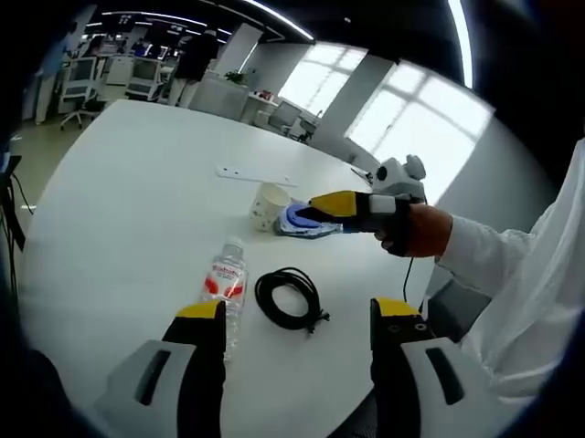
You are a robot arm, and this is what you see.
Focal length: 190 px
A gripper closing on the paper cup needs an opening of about 53 millimetres.
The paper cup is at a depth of 344 millimetres.
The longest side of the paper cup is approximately 101 millimetres.
